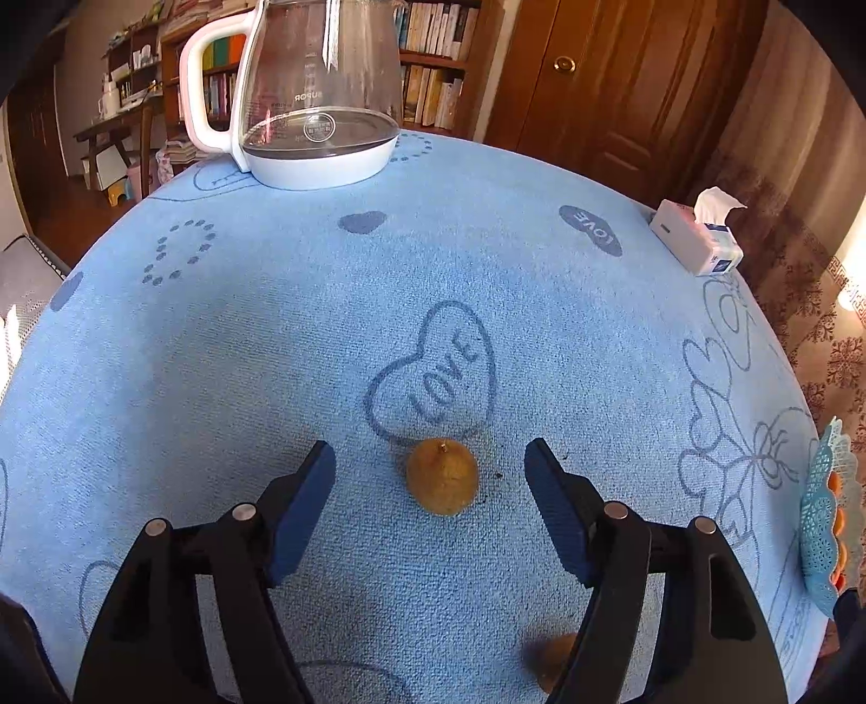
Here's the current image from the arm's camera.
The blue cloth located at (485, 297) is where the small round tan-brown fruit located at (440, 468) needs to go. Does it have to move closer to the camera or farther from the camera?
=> Farther
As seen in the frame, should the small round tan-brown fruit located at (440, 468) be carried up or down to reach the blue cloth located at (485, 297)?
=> Up
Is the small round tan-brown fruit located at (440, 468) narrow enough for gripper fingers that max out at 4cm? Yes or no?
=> Yes
